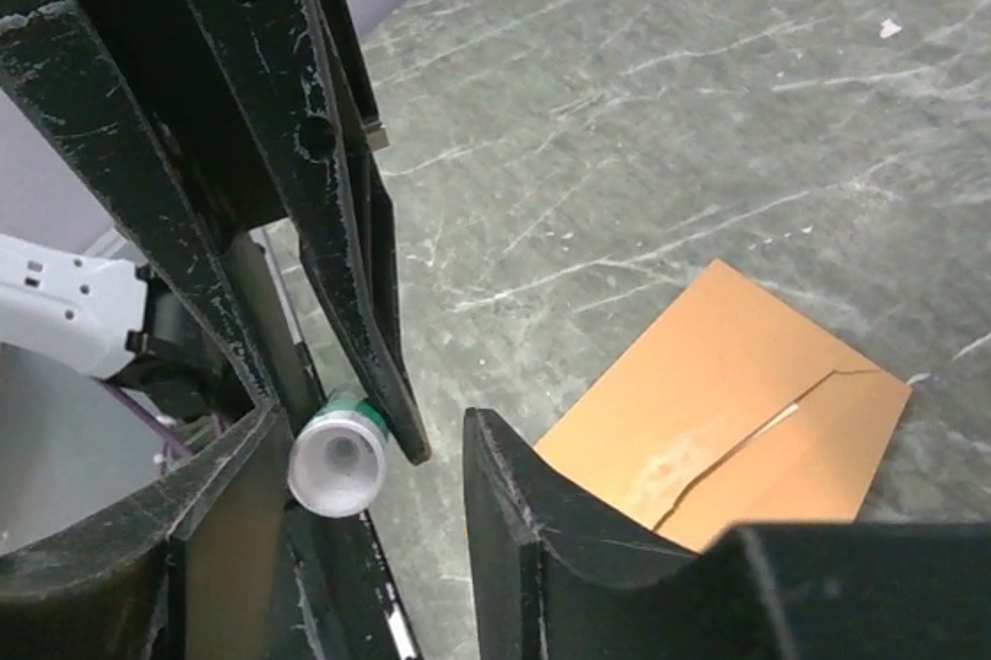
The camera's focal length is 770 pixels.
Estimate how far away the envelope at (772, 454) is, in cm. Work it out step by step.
Real size ~ 14.7 cm
Endpoints: (623, 355), (857, 511)
Apparent size = sqrt((857 - 623)**2 + (511 - 355)**2) = 281 px
Distance from the camera = focal length * real size / apparent size = 770 * 14.7 / 281 = 40.3 cm
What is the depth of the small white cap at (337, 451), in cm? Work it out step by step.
Real size ~ 2.1 cm
Endpoints: (337, 413), (337, 517)
Apparent size = 517 - 413 = 104 px
Distance from the camera = focal length * real size / apparent size = 770 * 2.1 / 104 = 15.5 cm
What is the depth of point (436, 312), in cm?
54.9
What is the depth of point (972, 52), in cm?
42.4
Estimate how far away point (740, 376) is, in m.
0.422
